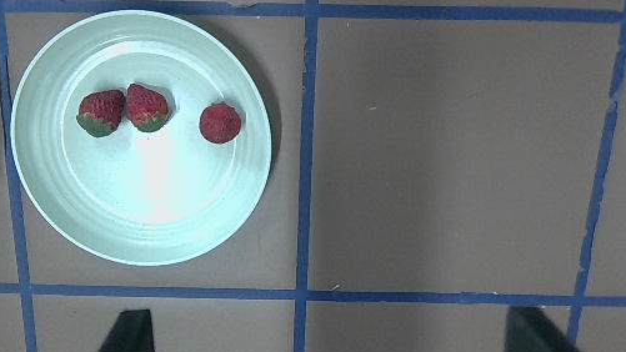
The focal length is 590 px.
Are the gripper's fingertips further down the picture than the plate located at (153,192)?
Yes.

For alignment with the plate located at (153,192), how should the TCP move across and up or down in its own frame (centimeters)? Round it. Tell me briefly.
The gripper should go 13 centimeters left and 4 centimeters down.

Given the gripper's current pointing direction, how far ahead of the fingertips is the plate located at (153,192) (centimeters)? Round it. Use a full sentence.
The forward distance from the fingertips along the gripper's axis to the plate located at (153,192) is 31 centimeters.

